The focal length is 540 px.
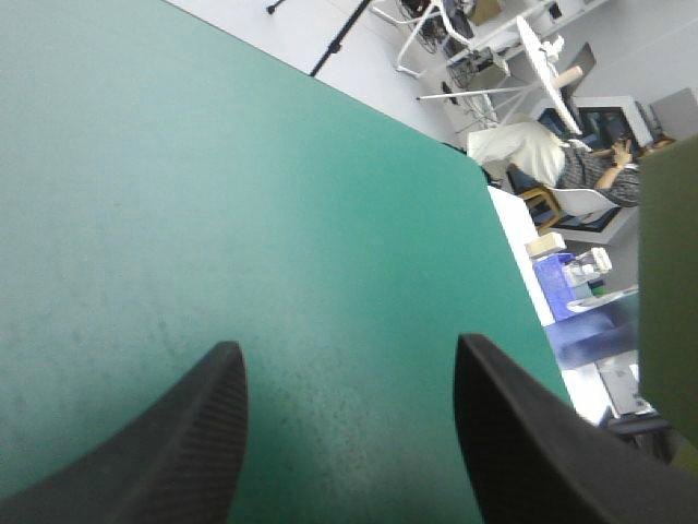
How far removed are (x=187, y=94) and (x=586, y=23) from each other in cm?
463.0

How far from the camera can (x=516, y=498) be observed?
0.084m

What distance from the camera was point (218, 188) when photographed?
14.81 inches

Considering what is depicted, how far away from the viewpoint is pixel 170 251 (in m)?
0.325

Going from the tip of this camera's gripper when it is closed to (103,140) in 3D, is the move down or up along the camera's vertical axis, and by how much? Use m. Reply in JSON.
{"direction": "up", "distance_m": 0.086}

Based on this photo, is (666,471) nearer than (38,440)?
Yes

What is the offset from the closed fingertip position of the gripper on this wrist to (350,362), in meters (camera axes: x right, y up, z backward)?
(0.003, -0.068, -0.300)

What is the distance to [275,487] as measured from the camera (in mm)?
314

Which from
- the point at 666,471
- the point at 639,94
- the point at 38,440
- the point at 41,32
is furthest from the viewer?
the point at 639,94

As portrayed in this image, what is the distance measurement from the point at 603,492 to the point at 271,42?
2568 mm

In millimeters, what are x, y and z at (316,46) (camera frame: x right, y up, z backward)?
(-143, 972, -2785)

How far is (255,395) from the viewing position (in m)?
0.331

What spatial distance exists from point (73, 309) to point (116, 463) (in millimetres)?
216

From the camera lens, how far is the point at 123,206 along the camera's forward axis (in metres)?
0.305

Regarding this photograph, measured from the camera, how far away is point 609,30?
13.644 ft

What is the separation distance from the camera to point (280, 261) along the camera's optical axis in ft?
1.326

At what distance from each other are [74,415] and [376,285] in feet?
0.964

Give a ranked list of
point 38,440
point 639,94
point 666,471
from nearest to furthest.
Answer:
point 666,471
point 38,440
point 639,94

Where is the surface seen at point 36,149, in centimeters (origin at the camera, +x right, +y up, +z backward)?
(-15.6, 4.4, -27.6)

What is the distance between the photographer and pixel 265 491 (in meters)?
0.308

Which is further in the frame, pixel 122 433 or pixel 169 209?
pixel 169 209

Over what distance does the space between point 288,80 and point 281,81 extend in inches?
0.53

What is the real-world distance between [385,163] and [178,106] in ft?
0.930

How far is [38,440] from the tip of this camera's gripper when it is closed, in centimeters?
17.8

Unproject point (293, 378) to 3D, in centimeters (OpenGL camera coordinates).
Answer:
(-3.4, -9.7, -36.5)

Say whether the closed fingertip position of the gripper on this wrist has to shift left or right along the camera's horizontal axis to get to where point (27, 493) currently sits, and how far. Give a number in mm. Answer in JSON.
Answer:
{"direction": "left", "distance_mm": 40}
